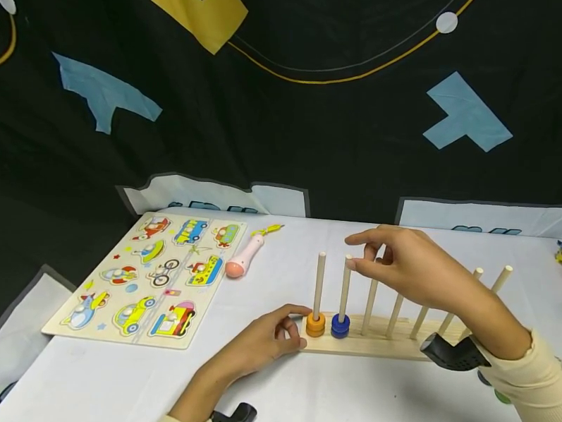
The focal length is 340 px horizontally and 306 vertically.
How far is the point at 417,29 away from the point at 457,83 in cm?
10.8

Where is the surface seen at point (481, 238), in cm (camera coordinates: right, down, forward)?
(43.8, 7.1, 69.1)

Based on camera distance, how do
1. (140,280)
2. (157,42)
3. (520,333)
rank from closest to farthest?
(520,333) → (157,42) → (140,280)

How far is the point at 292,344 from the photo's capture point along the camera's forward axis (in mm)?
515

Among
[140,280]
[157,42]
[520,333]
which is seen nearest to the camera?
[520,333]

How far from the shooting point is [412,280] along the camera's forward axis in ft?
1.035

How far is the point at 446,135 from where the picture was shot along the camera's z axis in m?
0.523

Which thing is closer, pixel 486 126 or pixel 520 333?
pixel 520 333

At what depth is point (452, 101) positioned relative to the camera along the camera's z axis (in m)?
0.478

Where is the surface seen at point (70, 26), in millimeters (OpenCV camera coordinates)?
(-280, -282, 516)

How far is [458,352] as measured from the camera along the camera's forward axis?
1.066ft

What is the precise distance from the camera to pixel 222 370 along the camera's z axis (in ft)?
1.441

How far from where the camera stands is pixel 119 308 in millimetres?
619

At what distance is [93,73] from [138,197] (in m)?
0.276

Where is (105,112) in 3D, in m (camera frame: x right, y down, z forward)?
(-0.263, -0.170, 0.580)

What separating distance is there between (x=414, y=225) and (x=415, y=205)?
6.5cm

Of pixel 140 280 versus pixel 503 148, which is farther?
pixel 140 280

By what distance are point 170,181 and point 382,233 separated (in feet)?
1.792

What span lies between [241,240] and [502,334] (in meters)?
0.521

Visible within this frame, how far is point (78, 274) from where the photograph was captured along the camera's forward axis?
667 millimetres

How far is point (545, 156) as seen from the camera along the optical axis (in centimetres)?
52.0

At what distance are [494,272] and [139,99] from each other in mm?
722

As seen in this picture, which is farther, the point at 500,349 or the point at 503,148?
the point at 503,148
